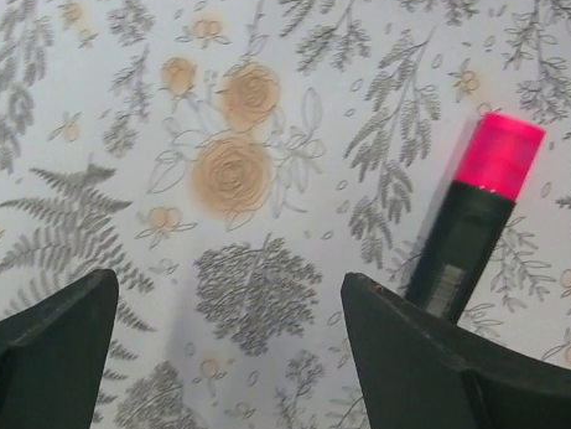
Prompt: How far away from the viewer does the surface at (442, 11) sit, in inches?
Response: It's about 9.1 inches away.

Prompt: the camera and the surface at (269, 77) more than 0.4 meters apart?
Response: No.

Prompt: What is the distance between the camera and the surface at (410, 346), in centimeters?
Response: I'd say 9.7 centimeters.

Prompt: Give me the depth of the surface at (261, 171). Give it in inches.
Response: I'd say 9.4 inches.

